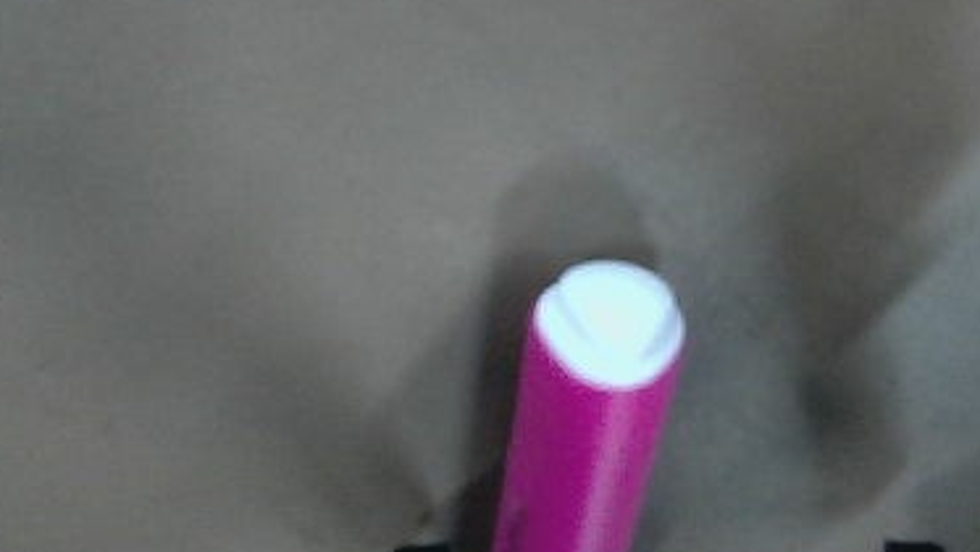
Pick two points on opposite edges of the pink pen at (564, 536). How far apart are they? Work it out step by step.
True span ~ 1.5 cm
Edge pixels: (496, 521), (627, 550)
Span in the image = sqrt((627 - 496)**2 + (550 - 521)**2) = 134 px
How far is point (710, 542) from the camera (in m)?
0.16
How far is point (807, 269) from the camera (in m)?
0.13
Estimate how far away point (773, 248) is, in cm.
12.8
